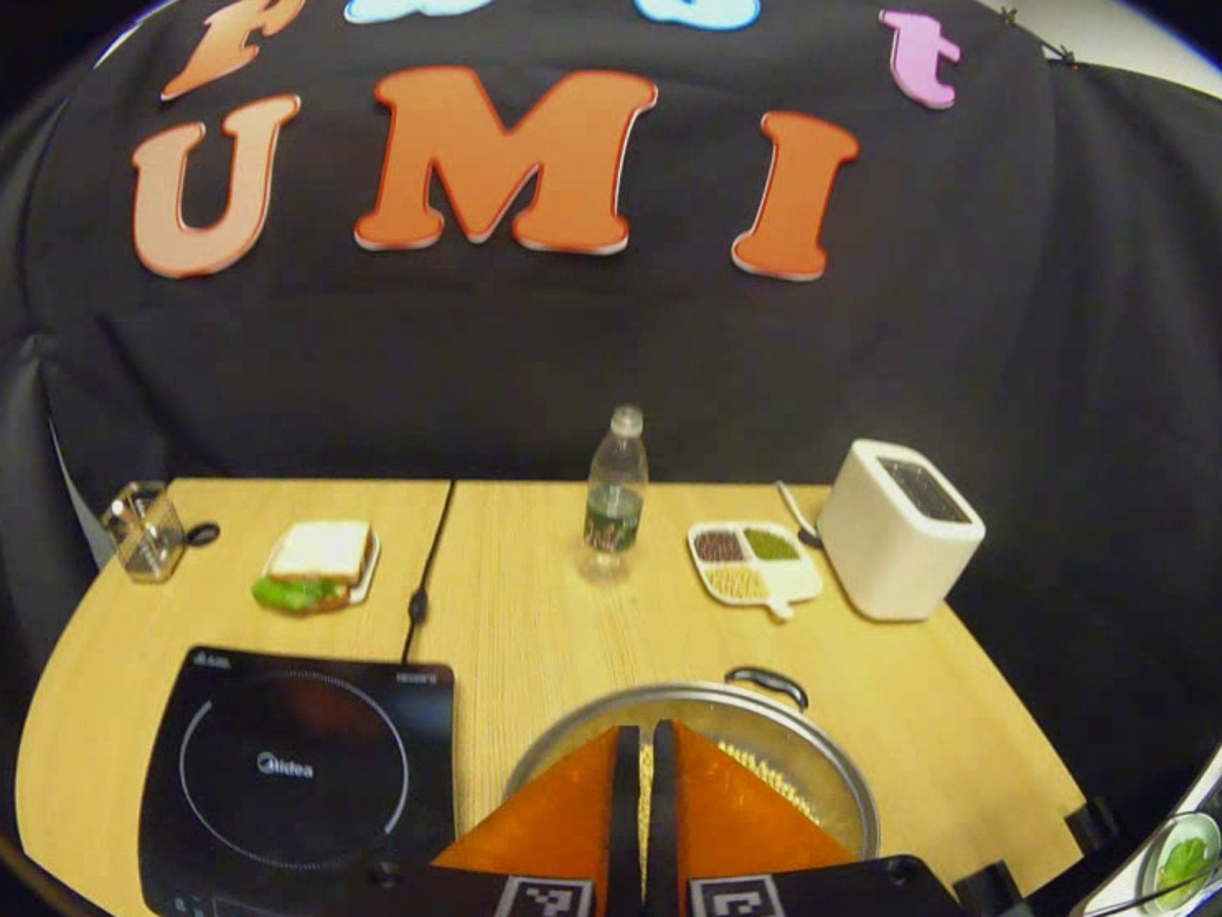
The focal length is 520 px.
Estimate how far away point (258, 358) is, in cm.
54.1
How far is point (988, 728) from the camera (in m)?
0.410
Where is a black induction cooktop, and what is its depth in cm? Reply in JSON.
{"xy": [294, 775], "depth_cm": 24.6}
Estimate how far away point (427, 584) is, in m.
0.497
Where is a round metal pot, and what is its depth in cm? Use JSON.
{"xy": [807, 738], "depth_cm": 33.6}
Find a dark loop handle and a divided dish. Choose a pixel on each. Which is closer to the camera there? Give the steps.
Dark loop handle: at (767, 680), depth ~ 42.8 cm
Divided dish: at (751, 561), depth ~ 59.0 cm
Comparison: 42.8 < 59.0
Closer to the camera: dark loop handle
